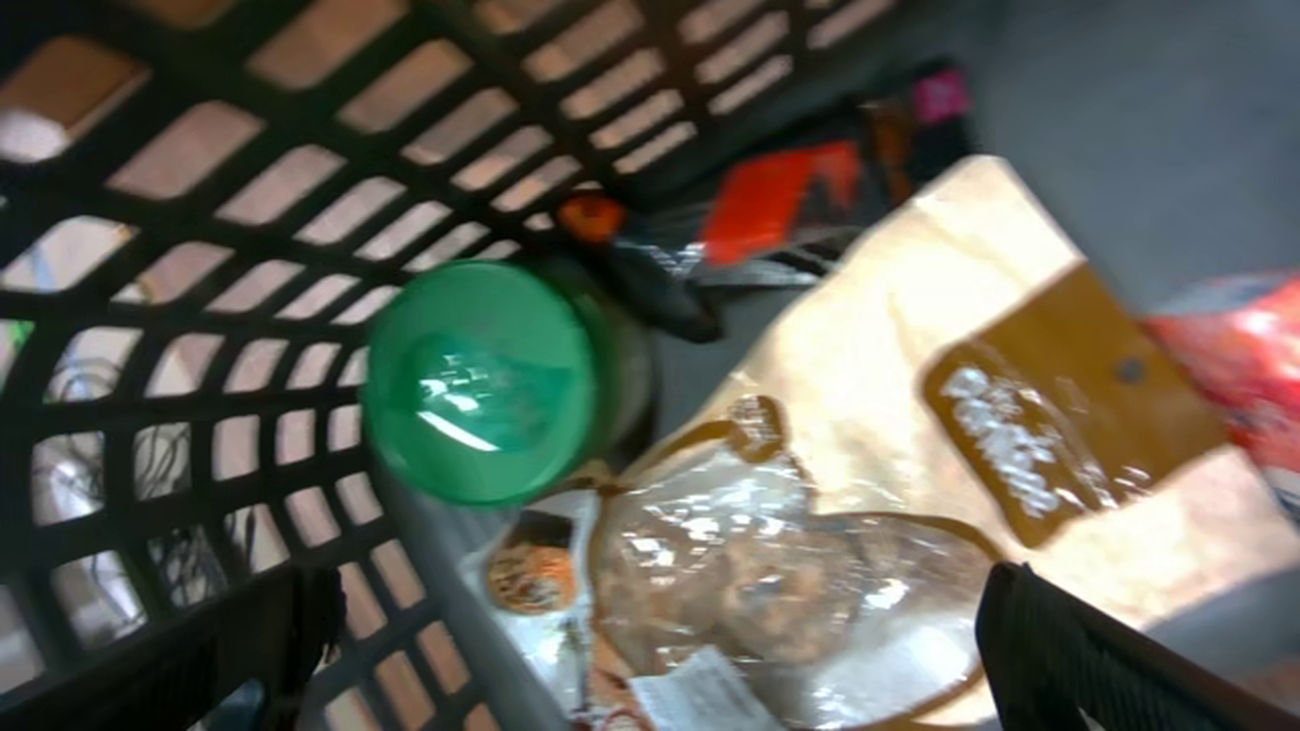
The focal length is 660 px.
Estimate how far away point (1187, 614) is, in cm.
20.2
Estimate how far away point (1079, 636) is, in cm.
7.3
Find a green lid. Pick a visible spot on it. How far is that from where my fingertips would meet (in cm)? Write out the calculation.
Where the fingertips would meet: at (645, 600), depth ≈ 9.5 cm
Green lid: at (480, 378), depth ≈ 17.0 cm
Ahead = object depth − fingertip depth = 17.0 − 9.5 = 7.5 cm
Right of the fingertips ≈ -4.3 cm
Down from the fingertips ≈ -3.1 cm
Total distance = √(ahead² + right² + down²) = √(7.5² + (-4.3)² + (-3.1)²) = 9.2 cm
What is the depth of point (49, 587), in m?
0.151
